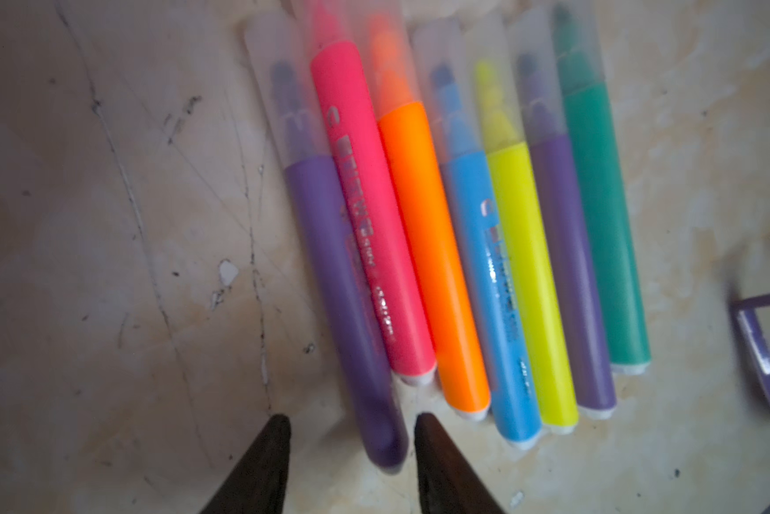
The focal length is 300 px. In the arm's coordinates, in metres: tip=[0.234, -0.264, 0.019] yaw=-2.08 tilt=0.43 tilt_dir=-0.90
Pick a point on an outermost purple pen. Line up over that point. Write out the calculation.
Outermost purple pen: at (335, 285)
Spot straight below the gripper: (345, 411)
Error right in the picture: about -0.004 m
Error up in the picture: about 0.045 m
Picture right, in the arm's axes = (cos(yaw), sin(yaw)) = (cos(-2.08), sin(-2.08)) = (-0.487, -0.873)
Picture up, in the arm's axes = (-sin(yaw), cos(yaw)) = (0.873, -0.487)
Move = error right * picture right + error up * picture up = -0.004 * (-0.487, -0.873) + 0.045 * (0.873, -0.487) = (0.041, -0.018) m
Goal = tip + move = (0.234, -0.264) + (0.041, -0.018) = (0.275, -0.282) m
Distance to move = sqrt(0.041^2 + (-0.018)^2) = 0.045 m
Already lined up (within 0.02 m)? 0.045 >= 0.02, so no
